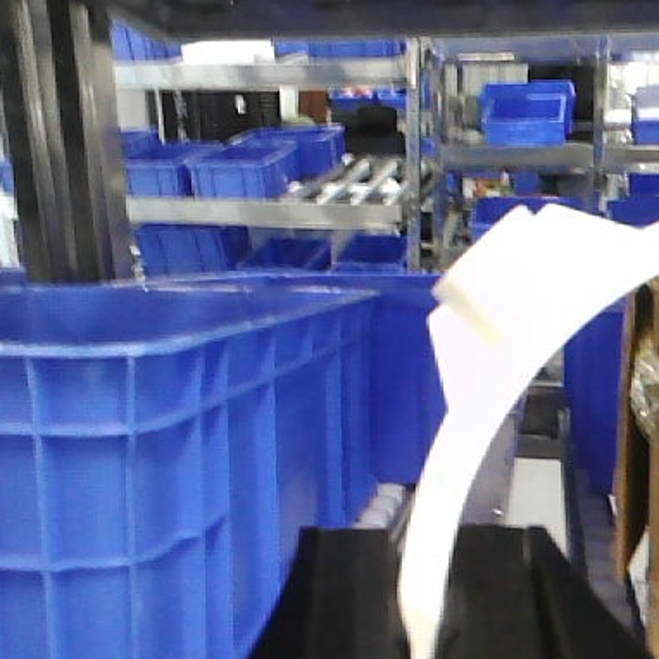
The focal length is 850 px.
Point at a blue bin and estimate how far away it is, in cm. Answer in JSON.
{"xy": [245, 169], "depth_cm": 277.7}
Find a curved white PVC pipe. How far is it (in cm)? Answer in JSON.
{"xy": [542, 273], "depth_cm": 11.4}
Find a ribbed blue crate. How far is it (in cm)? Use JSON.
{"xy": [131, 445], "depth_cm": 31.2}
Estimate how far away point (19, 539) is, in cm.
32.1
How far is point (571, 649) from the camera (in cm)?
8.5
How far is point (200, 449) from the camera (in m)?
0.355
